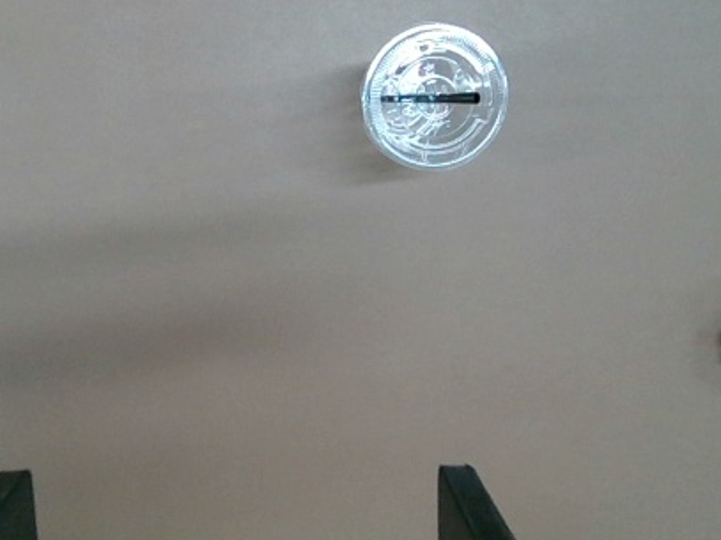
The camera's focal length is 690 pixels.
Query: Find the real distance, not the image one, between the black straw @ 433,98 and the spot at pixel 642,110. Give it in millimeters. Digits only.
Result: 257
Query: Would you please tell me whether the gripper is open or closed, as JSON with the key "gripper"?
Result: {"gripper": "open"}
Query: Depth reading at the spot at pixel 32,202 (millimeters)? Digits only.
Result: 584
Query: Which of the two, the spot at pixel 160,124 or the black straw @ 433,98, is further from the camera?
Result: spot at pixel 160,124
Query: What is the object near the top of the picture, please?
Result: A clear plastic lid with a black straw
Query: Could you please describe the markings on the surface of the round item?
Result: It has raised circular rings and embossed markings.
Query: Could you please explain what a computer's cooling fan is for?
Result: It moves air over the computer's parts to keep them from overheating.
